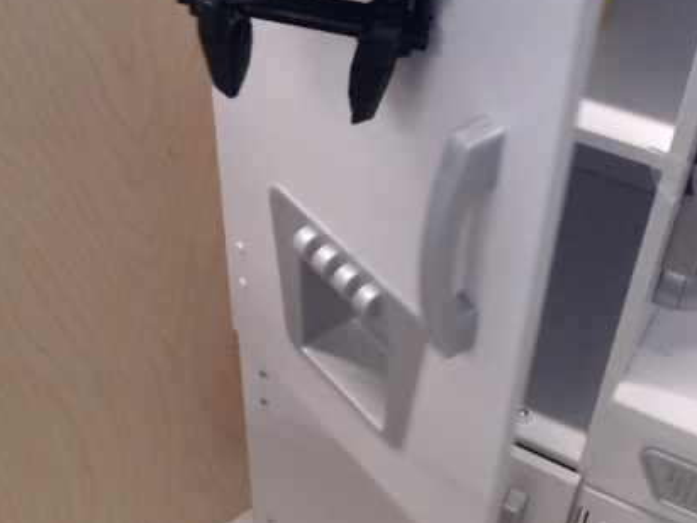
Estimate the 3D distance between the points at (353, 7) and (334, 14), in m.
0.009
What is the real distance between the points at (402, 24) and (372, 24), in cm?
1.2
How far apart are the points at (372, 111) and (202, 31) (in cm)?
7.5
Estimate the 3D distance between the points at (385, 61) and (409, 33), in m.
0.01
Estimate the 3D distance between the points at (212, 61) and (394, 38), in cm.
7.8
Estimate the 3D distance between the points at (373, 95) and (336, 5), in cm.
3.8
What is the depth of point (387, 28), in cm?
39.0
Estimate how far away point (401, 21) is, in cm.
39.2
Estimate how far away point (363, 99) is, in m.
0.42
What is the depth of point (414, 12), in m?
0.39
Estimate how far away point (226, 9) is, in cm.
39.6
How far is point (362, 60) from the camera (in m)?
0.40
